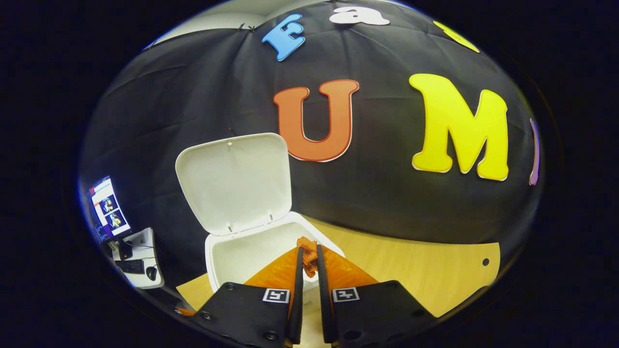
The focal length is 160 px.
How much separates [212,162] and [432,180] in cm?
49.1

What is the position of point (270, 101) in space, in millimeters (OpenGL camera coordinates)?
(-152, 332, -510)

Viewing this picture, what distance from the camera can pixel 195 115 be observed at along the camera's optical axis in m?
0.462

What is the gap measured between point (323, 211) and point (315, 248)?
449 millimetres

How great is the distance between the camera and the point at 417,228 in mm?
400

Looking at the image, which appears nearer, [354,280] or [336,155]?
[354,280]

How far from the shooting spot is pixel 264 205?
27.6 centimetres

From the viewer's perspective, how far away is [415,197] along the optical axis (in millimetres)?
367

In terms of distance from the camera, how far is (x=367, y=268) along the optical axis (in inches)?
15.35

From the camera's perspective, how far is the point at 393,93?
0.305 m

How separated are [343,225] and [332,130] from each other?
15.73 inches

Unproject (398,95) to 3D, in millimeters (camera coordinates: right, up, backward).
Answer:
(229, 246, -300)

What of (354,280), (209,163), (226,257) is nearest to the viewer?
(354,280)

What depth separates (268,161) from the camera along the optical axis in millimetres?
251

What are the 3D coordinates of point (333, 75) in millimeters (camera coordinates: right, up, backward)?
(72, 358, -370)

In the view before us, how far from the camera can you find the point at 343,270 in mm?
93

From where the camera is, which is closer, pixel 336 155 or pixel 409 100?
pixel 409 100

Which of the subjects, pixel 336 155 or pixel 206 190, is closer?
pixel 206 190

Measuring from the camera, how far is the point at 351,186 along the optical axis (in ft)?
1.525

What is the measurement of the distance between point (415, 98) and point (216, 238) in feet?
1.874

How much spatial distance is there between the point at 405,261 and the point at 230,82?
1.036 m

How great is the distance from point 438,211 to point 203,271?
1.373 m

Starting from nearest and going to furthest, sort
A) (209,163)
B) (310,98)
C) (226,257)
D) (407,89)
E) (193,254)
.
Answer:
1. (209,163)
2. (226,257)
3. (407,89)
4. (310,98)
5. (193,254)
